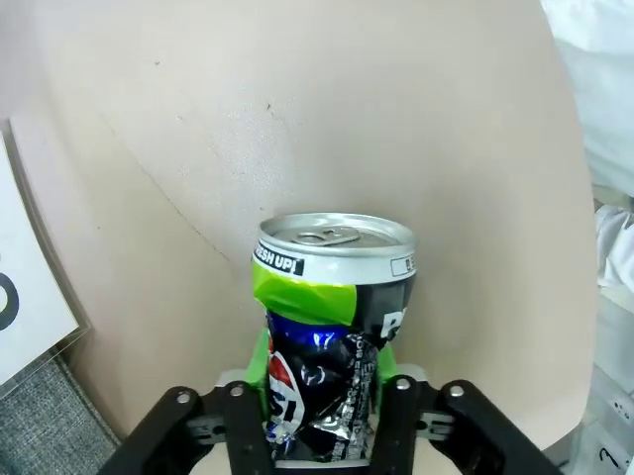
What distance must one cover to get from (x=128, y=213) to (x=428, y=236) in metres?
0.13

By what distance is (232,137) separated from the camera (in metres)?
0.14

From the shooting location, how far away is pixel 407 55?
130 millimetres

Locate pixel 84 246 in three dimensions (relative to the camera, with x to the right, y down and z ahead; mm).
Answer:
(-111, 1, 146)

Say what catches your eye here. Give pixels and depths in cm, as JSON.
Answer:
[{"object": "can", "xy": [332, 318], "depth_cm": 9.7}]

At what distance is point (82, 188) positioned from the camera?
0.14 m

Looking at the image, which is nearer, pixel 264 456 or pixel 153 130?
pixel 264 456

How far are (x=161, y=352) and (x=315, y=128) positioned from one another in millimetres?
128

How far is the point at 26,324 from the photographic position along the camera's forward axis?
0.394ft

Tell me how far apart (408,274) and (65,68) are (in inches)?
6.82

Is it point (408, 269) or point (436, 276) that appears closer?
point (408, 269)

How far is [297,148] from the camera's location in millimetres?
139

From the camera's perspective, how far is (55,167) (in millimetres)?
136

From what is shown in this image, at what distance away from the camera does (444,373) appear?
168 mm

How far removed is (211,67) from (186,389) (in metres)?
0.12

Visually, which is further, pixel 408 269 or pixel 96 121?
pixel 96 121

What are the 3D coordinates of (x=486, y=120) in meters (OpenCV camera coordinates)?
(0.073, -0.054, 0.137)

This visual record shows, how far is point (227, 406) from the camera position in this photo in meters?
0.09
